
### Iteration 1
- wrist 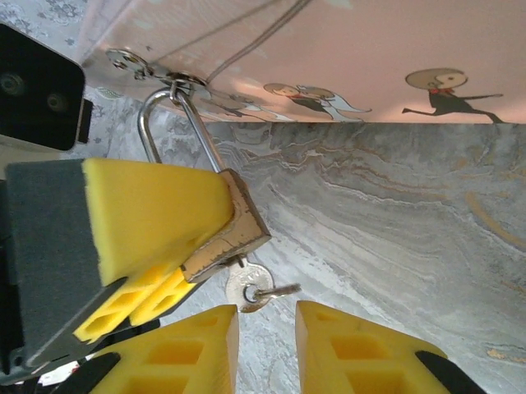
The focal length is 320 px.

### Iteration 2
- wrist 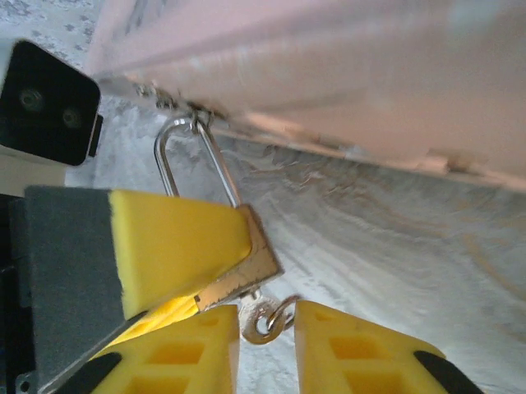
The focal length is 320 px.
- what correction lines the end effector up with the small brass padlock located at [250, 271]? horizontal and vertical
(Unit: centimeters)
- left by 0.5 cm; up by 0.9 cm
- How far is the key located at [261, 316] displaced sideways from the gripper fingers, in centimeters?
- left by 0.2 cm
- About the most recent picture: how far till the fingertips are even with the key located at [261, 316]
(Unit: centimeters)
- 0.5 cm
